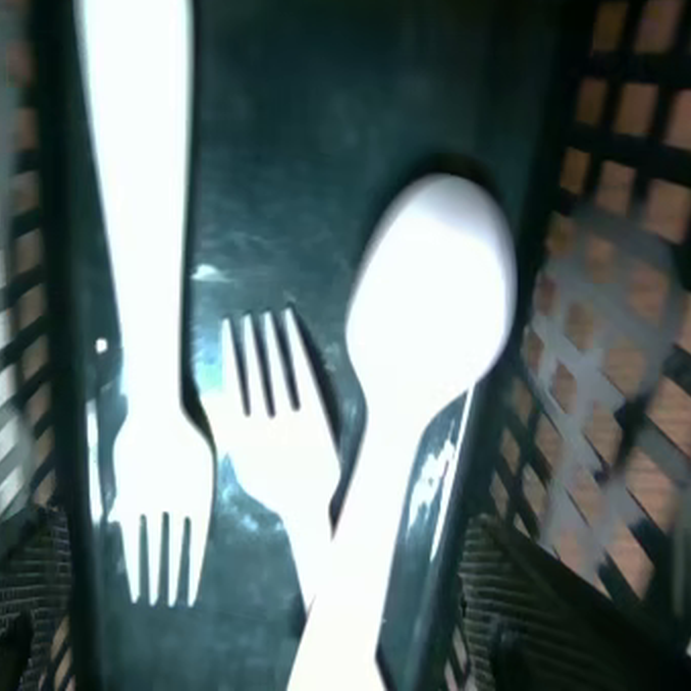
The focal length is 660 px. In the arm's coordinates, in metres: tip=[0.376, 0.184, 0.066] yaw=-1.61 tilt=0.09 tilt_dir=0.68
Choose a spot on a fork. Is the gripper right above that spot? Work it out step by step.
Fork: pixel (270, 427)
Where the gripper would land: (279, 359)
Error right in the picture ≈ -0.002 m
Error up in the picture ≈ -0.019 m
Picture right, in the arm's axes = (cos(yaw), sin(yaw)) = (cos(-1.61), sin(-1.61)) = (-0.039, -0.999)
Picture up, in the arm's axes = (-sin(yaw), cos(yaw)) = (0.999, -0.039)
Move = error right × picture right + error up × picture up = -0.002 × (-0.039, -0.999) + (-0.019) × (0.999, -0.039) = (-0.019, 0.003) m
New position = tip + move = (0.376, 0.184) + (-0.019, 0.003) = (0.357, 0.187) m
Length of the move = √((-0.019)² + 0.003²) = 0.019 m
Lined up (within 0.02 m)? 0.019 < 0.02, so yes
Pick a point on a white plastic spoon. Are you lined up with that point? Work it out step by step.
White plastic spoon: pixel (433, 302)
Where the gripper would land: (279, 359)
Error right in the picture ≈ 0.033 m
Error up in the picture ≈ 0.020 m
Picture right, in the arm's axes = (cos(yaw), sin(yaw)) = (cos(-1.61), sin(-1.61)) = (-0.039, -0.999)
Picture up, in the arm's axes = (-sin(yaw), cos(yaw)) = (0.999, -0.039)
Move = error right × picture right + error up × picture up = 0.033 × (-0.039, -0.999) + 0.020 × (0.999, -0.039) = (0.019, -0.034) m
New position = tip + move = (0.376, 0.184) + (0.019, -0.034) = (0.395, 0.150) m
Length of the move = √(0.019² + (-0.034)²) = 0.039 m
Lined up (within 0.02 m)? 0.039 ≥ 0.02, so no
